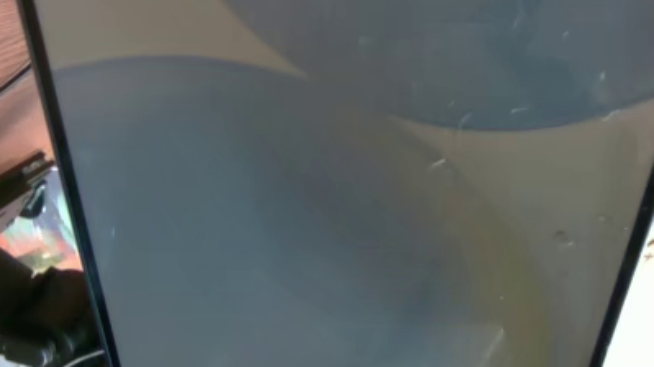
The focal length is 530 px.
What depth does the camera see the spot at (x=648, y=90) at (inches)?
2.4
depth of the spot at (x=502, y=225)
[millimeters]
68
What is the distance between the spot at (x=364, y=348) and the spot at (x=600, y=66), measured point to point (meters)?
0.049
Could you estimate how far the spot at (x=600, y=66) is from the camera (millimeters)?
59
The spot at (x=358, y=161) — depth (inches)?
2.6
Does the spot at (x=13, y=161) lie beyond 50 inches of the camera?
no
